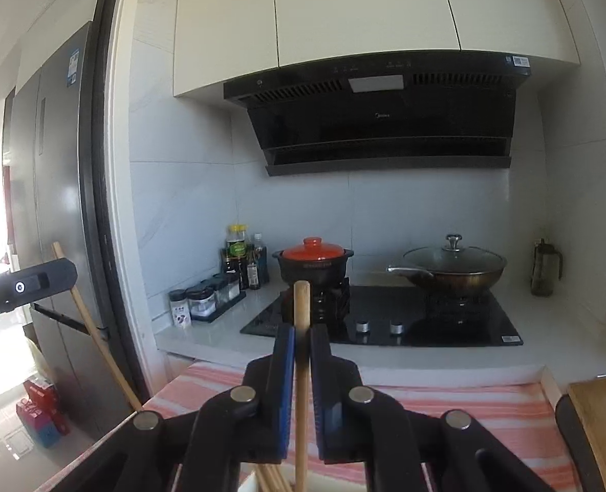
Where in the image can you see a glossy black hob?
(407, 319)

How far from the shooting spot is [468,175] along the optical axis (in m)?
1.01

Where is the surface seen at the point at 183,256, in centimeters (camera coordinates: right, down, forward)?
(-39.4, 3.4, 98.6)

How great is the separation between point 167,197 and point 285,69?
0.52 metres

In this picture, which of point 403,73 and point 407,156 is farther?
point 407,156

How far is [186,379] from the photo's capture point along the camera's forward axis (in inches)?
27.27

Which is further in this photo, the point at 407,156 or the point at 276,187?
the point at 276,187

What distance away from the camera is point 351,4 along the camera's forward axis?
2.192 ft

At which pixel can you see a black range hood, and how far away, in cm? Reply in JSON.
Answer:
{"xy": [376, 114], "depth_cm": 91.1}

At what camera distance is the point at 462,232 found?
41.38 inches

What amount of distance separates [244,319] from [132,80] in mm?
796

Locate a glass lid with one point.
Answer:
(450, 267)

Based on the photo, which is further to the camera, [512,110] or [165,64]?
[165,64]

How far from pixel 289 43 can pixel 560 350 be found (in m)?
1.06

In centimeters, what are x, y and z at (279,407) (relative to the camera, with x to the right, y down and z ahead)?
(-0.6, 4.3, 7.6)

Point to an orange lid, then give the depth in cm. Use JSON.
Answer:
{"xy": [312, 249], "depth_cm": 93.5}

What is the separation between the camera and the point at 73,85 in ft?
2.37

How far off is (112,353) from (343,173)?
1.04 meters

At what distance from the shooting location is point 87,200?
724 mm

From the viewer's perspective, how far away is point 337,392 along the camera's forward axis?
0.08m

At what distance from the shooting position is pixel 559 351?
20.87 inches
